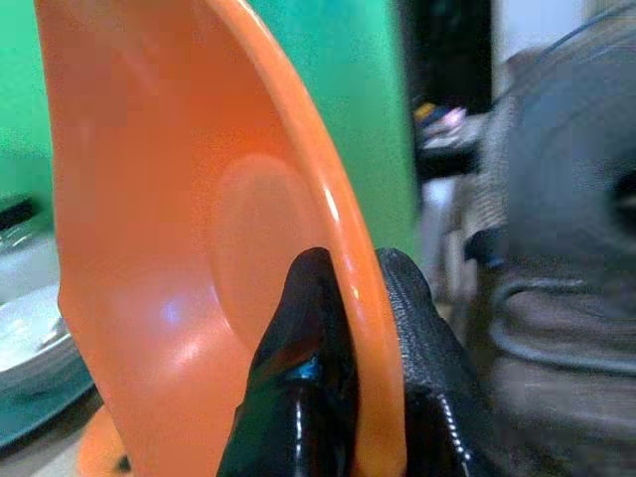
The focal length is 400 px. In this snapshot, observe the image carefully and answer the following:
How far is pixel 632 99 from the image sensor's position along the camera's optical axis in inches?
20.62

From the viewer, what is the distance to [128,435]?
0.569ft

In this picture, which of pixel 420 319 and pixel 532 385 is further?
pixel 532 385

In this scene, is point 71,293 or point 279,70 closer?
point 279,70

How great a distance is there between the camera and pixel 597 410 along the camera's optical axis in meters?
0.581

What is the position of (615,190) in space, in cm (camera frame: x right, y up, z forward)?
(41.8, 6.2, 56.2)

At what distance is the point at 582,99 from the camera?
0.545m

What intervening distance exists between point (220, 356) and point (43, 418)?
0.277m

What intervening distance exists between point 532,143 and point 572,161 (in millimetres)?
60

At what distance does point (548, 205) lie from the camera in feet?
2.043

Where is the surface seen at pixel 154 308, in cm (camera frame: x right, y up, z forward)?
(-7.1, -3.2, 17.4)

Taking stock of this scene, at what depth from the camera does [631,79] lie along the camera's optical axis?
51.7cm

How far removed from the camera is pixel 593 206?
23.09 inches

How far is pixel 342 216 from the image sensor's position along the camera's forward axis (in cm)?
6.1

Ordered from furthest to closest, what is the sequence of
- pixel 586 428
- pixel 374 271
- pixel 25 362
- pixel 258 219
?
pixel 586 428 > pixel 25 362 > pixel 258 219 > pixel 374 271

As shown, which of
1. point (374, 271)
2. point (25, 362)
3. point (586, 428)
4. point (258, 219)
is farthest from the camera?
point (586, 428)

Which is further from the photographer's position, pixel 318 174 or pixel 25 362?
pixel 25 362

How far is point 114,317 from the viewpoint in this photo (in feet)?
0.582

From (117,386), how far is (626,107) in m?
0.651

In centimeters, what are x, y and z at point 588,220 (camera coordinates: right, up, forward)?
(40.5, 2.1, 59.8)

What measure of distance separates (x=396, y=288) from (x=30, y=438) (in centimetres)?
43.2
